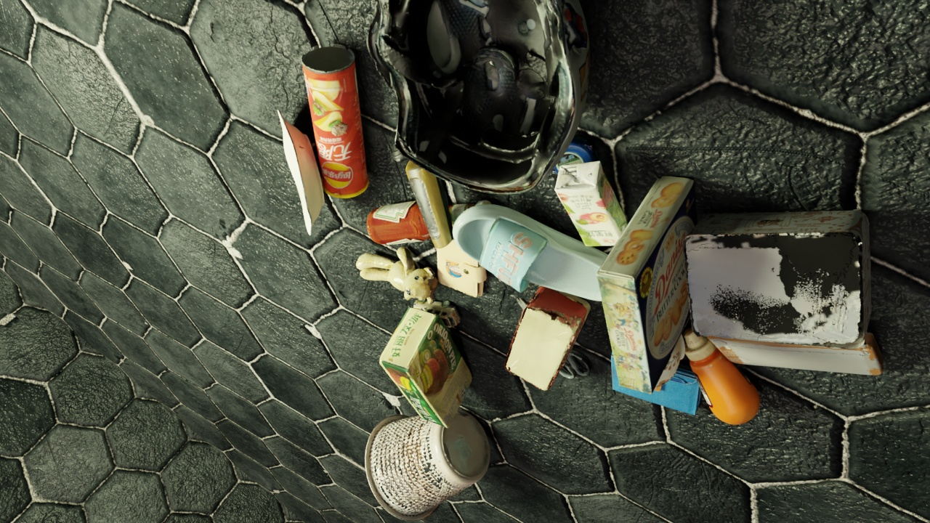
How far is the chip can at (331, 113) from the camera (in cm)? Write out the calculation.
Edges: (327, 46), (346, 199)
Physical span across the line of sight ≈ 21.6 cm
Span in pixels = sqrt((346 - 327)^2 + (199 - 46)^2) = 154 px
Focal length ≈ 670 px
Distance from the camera = focal length * physical span / span in pixels = 670 * 21.6 / 154 = 94.0 cm
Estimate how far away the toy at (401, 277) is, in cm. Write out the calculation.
Edges: (361, 254), (434, 290)
Physical span across the line of sight ≈ 13.7 cm
Span in pixels = sqrt((434 - 361)^2 + (290 - 254)^2) = 81 px
Distance from the camera = focal length * physical span / span in pixels = 670 * 13.7 / 81 = 113.3 cm
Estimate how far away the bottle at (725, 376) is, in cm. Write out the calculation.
Edges: (682, 335), (757, 413)
Physical span across the line of sight ≈ 14.8 cm
Span in pixels = sqrt((757 - 682)^2 + (413 - 335)^2) = 108 px
Distance from the camera = focal length * physical span / span in pixels = 670 * 14.8 / 108 = 91.8 cm
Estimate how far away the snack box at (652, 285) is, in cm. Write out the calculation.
Edges: (660, 178), (646, 393)
Physical span across the line of sight ≈ 25.0 cm
Span in pixels = sqrt((660 - 646)^2 + (393 - 178)^2) = 215 px
Distance from the camera = focal length * physical span / span in pixels = 670 * 25.0 / 215 = 77.9 cm
